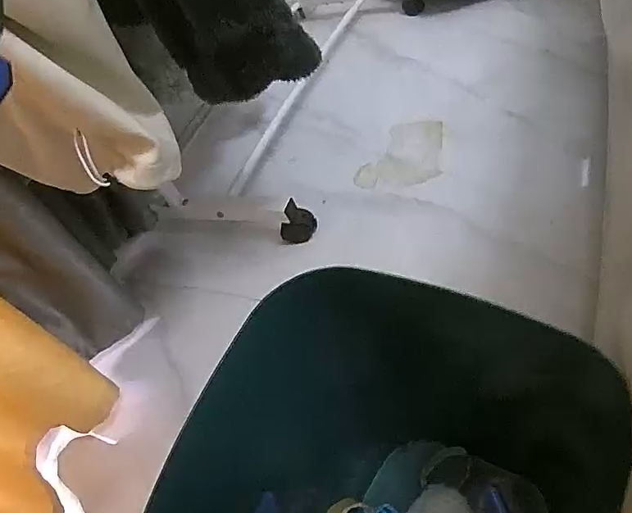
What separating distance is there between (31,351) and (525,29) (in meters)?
0.982

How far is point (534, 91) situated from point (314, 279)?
647 millimetres

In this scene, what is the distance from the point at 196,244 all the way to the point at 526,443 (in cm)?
58.1

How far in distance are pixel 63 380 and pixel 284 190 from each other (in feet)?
1.387

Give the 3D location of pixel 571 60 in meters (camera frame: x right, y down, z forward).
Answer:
(0.433, -0.375, 0.772)

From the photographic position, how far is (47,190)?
573 mm

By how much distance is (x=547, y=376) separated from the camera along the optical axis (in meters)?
0.245

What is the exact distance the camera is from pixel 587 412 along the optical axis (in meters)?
0.224

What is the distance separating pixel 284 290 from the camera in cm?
29.1

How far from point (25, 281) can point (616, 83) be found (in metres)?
0.728

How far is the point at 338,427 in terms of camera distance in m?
0.402

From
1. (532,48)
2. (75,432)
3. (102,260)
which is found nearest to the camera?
(75,432)

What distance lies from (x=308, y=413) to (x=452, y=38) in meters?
0.825

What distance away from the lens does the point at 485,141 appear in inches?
27.87

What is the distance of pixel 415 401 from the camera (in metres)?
0.399

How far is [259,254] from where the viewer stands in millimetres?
718

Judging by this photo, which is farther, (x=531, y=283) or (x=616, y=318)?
(x=531, y=283)

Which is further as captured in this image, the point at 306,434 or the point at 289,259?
the point at 289,259

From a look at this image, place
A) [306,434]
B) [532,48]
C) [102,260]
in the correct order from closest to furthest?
1. [306,434]
2. [102,260]
3. [532,48]

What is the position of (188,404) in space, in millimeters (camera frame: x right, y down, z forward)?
(-167, 183, 615)

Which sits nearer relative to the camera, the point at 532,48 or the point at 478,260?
the point at 478,260

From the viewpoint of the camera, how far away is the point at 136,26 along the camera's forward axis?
0.442m

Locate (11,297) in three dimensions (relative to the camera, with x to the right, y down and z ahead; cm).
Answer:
(-39.2, 3.2, 56.3)
